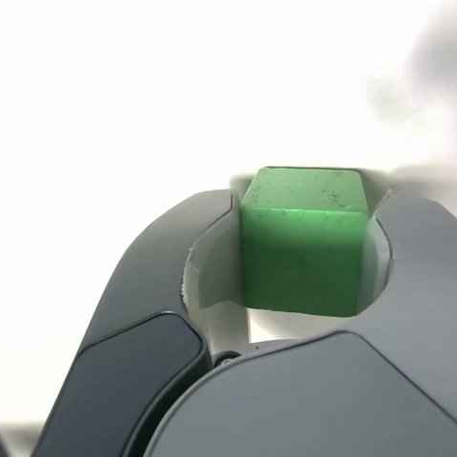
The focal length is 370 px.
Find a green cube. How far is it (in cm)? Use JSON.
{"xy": [303, 216], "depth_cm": 11.0}
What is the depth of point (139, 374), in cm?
6.4
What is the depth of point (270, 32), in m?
0.133
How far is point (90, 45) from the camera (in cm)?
14.9
